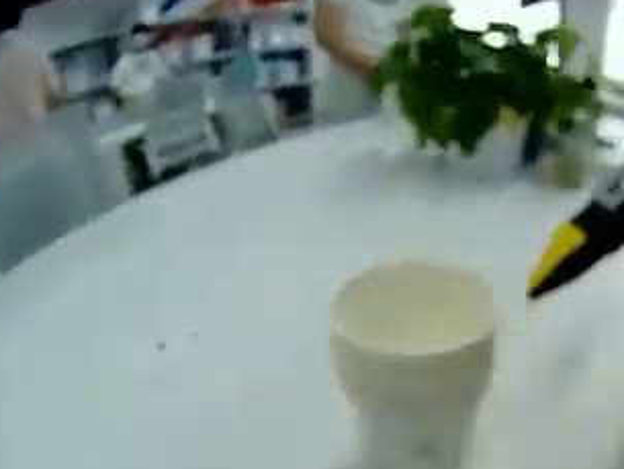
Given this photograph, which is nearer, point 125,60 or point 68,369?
point 68,369

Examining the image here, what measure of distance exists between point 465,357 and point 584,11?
17.932 feet

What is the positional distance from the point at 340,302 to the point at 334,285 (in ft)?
0.811

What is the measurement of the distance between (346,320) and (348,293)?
0.061 ft

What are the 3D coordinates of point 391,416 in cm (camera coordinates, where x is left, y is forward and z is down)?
(-3.2, 16.8, 7.5)

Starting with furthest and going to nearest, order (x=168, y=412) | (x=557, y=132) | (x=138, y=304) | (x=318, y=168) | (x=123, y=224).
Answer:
(x=318, y=168) → (x=123, y=224) → (x=557, y=132) → (x=138, y=304) → (x=168, y=412)

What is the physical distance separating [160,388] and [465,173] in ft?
1.962

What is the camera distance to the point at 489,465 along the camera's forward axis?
211 millimetres

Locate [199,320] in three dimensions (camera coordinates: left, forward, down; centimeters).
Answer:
(11.3, 41.7, 7.8)

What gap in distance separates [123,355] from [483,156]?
0.605 metres

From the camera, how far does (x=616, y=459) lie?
189mm

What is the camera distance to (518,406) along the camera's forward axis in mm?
249

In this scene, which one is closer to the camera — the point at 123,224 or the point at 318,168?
the point at 123,224

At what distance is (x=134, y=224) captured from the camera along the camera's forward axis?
2.488 ft

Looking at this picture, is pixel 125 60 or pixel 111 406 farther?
pixel 125 60

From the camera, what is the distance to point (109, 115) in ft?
13.649

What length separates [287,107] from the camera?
5461mm

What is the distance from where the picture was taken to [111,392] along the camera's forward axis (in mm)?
339

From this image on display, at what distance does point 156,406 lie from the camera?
31.3 centimetres

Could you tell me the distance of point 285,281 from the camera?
0.457 meters

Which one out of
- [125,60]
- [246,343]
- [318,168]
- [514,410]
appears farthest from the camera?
[125,60]

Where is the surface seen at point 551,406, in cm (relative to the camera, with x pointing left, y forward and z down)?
(-15.9, 24.2, 11.2)

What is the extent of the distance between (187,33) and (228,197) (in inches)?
183.97
